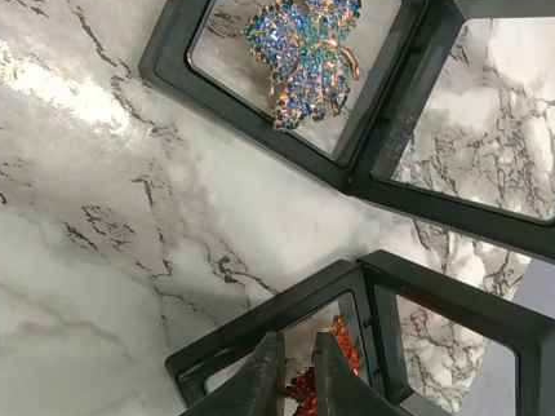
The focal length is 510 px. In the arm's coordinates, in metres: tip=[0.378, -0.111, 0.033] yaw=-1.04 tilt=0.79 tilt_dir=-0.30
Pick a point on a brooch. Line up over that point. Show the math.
Brooch: at (296, 35)
Where the gripper would land: (282, 331)
Gap right in the picture: about 0.002 m
Gap up in the picture: about 0.082 m
Picture right, in the arm's axes = (cos(yaw), sin(yaw)) = (cos(-1.04), sin(-1.04)) = (0.506, -0.862)
Picture up, in the arm's axes = (-sin(yaw), cos(yaw)) = (0.862, 0.506)
Move = gap right * picture right + gap up * picture up = 0.002 * (0.506, -0.862) + 0.082 * (0.862, 0.506) = (0.072, 0.040) m
Goal = tip + move = (0.378, -0.111) + (0.072, 0.040) = (0.450, -0.071) m
Distance to move = sqrt(0.072^2 + 0.040^2) = 0.082 m
Lined up to begin with (within 0.02 m)? 0.082 >= 0.02, so no
